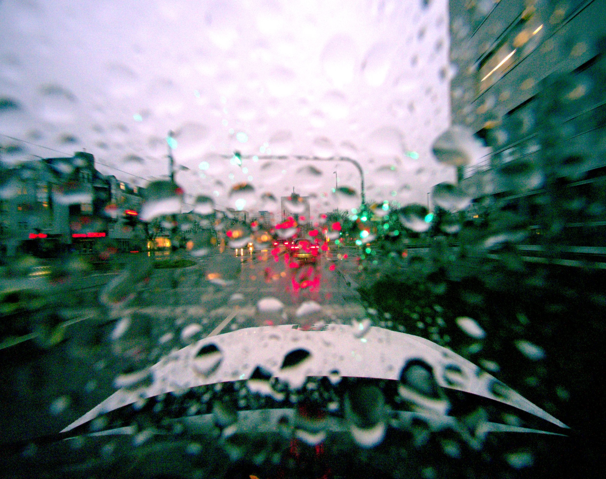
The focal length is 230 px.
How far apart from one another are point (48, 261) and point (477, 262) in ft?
46.3

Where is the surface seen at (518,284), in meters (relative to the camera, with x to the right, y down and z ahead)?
(5.22, 1.11, 5.59)

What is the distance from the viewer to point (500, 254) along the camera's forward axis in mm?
11078

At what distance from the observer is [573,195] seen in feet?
28.0

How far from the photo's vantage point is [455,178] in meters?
14.2

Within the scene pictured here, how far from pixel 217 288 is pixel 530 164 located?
43.9 ft

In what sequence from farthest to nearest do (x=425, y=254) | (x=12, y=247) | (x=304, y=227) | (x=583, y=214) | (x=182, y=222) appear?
1. (x=182, y=222)
2. (x=425, y=254)
3. (x=304, y=227)
4. (x=583, y=214)
5. (x=12, y=247)

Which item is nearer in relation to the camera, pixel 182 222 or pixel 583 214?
pixel 583 214

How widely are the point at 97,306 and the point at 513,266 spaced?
13252mm

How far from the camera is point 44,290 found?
4355 millimetres

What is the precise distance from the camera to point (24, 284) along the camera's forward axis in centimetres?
403

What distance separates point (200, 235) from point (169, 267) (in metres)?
70.5

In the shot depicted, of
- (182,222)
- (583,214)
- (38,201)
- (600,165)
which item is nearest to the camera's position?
(600,165)

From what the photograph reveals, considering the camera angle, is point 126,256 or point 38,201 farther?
point 38,201

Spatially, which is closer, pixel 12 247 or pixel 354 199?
pixel 12 247

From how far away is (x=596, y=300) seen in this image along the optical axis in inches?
158

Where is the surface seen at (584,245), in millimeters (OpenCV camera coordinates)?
(9716, 253, 7950)

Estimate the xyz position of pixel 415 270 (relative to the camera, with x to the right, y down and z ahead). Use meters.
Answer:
(4.39, 1.28, 9.22)

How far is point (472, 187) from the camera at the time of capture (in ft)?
42.7

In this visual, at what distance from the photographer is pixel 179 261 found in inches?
597

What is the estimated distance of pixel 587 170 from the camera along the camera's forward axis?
306 inches

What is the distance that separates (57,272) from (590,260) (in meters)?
14.6

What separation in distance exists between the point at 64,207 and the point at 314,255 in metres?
53.1
